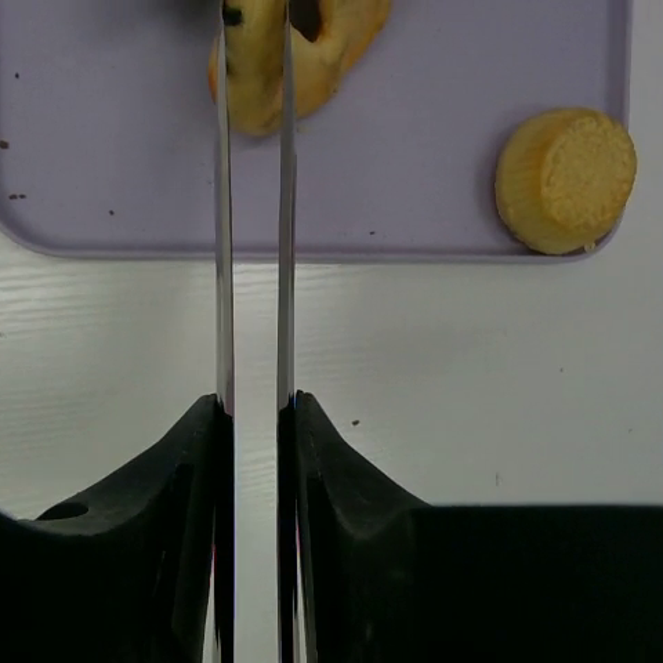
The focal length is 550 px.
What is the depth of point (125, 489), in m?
0.08
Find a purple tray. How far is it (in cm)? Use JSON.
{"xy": [109, 166], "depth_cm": 23.7}
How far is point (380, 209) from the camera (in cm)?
26.4
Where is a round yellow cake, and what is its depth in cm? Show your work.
Position in the image: (565, 177)
Edges: (566, 108), (566, 253)
Apparent size = 253 - 108 = 145 px
True size ≈ 6.7 cm
Distance from the camera = focal length · true size / apparent size = 550 · 6.7 / 145 = 25.4 cm
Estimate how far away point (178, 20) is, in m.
0.24
